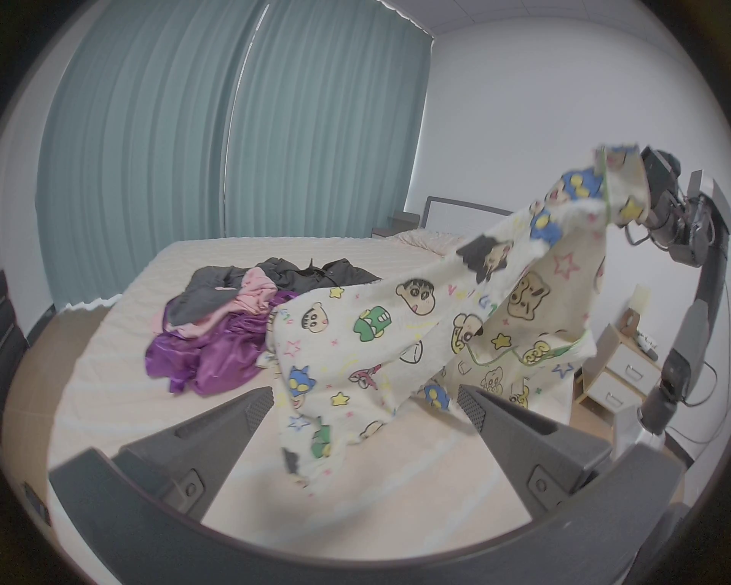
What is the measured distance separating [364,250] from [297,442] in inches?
40.13

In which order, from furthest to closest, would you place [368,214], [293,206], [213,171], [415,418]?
[368,214] > [293,206] > [213,171] > [415,418]

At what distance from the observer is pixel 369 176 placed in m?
1.647

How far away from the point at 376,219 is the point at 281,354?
1.931 m

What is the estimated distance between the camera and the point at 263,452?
0.169 metres

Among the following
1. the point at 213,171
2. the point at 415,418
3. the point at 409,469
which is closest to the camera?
the point at 409,469

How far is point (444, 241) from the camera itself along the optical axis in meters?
1.432

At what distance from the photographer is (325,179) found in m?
1.433

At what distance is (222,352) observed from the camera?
23.2cm

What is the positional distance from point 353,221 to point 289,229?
23.58 inches

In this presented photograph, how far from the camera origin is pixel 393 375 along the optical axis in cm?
20.9

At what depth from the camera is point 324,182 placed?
144.2cm

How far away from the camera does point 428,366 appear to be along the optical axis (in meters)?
0.193

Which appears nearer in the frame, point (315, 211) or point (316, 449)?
point (316, 449)

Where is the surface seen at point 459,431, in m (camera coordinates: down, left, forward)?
(0.197, -0.134, 0.226)

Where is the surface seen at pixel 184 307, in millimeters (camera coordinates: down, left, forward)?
(25, 290, 250)

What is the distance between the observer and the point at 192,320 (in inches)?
9.62

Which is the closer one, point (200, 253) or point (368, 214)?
point (200, 253)

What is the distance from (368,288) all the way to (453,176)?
179.8 cm

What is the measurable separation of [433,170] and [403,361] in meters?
2.019

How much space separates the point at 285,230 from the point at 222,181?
1.914 ft

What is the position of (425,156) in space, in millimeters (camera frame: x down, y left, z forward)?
(-1362, -617, 1700)

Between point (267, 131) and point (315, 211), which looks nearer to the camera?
point (267, 131)
